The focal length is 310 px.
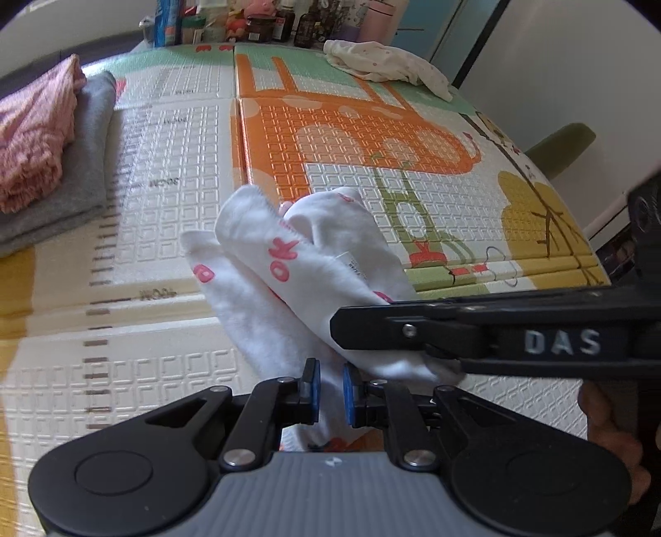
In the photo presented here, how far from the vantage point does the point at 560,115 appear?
1090mm

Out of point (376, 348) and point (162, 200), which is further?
point (162, 200)

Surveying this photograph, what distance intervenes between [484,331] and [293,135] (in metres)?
0.31

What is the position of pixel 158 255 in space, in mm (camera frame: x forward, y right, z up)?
(203, -128, 25)

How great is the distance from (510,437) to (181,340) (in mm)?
184

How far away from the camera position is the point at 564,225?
1.389ft

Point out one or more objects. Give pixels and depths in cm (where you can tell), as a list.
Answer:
- padded play mat [172,164]: 24.9 cm
- crumpled cream cloth [383,62]: 47.9 cm
- white garment [289,265]: 14.1 cm
- pink garment [33,132]
- folded grey garment [83,164]: 18.3 cm

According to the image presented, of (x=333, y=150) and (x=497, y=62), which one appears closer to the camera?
(x=333, y=150)

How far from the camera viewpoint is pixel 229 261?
15.9 cm

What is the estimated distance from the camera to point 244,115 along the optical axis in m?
0.31

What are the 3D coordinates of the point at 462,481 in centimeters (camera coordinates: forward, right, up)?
(4.7, 2.5, -3.7)

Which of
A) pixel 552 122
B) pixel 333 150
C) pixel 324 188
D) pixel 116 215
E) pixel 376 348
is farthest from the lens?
pixel 552 122

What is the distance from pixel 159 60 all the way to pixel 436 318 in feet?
2.06

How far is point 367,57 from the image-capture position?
0.47 m

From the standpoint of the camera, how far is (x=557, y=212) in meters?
0.44

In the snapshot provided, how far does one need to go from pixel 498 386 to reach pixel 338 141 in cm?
30.5

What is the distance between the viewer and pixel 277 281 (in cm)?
14.6

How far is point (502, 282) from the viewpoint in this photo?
28.9 cm
